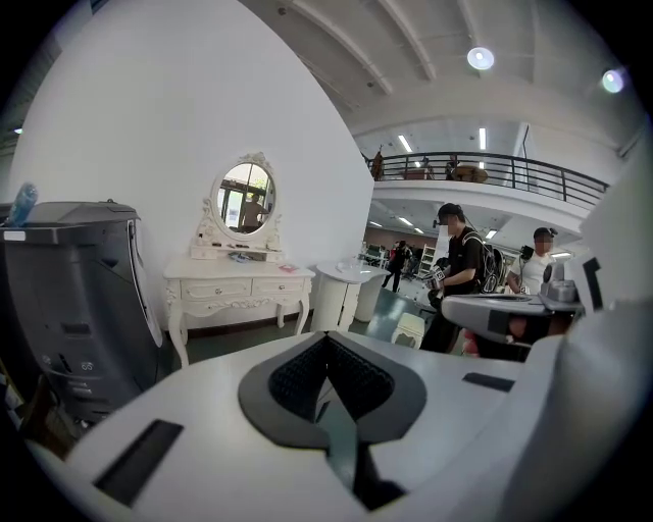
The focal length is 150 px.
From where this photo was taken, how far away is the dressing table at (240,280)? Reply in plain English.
The camera is separated from the dressing table at (240,280) by 0.85 m.
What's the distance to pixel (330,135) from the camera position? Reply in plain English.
The camera's distance to pixel (330,135) comes out to 1.44 m.
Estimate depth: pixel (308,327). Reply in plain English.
The depth of pixel (308,327) is 1.71 m.
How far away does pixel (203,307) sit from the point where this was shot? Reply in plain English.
The z-distance from the camera to pixel (203,307) is 0.70 m.
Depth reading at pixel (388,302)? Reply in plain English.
The estimated depth of pixel (388,302) from the camera is 3.09 m.
